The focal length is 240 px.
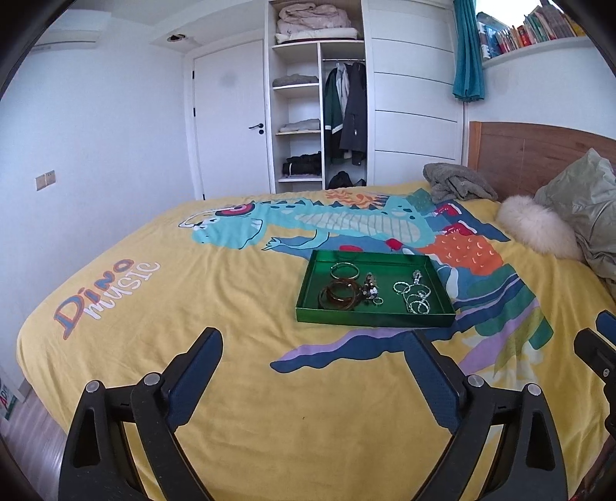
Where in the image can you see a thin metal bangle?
(344,270)

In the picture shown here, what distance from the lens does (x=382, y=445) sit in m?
0.23

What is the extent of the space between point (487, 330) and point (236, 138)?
249.0 cm

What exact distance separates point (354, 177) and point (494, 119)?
1.25m

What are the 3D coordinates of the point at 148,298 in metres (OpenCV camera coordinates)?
(-0.412, 0.088, 0.483)

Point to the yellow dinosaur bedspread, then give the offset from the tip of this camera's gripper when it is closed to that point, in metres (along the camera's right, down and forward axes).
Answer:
(230, 308), offset (-0.170, 0.060, 0.333)

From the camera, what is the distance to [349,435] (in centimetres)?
24.4

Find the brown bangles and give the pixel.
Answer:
(338, 295)

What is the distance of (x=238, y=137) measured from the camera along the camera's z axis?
208.0 centimetres

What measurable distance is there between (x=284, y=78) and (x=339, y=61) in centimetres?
49.2

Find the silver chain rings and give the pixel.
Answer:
[415, 298]

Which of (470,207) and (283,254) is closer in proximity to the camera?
(283,254)

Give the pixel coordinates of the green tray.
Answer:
[308, 304]

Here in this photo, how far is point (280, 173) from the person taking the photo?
1817 millimetres

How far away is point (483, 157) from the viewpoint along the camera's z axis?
3.446ft

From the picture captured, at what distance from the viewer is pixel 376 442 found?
0.23 m

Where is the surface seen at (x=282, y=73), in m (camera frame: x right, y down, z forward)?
(-0.263, -1.621, 1.552)

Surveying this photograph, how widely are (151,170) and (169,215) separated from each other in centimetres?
111.0

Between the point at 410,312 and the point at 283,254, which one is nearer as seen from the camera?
the point at 410,312

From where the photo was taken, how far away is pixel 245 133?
2.05 metres

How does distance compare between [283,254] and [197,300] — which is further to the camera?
[283,254]

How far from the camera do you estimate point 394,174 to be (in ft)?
5.15
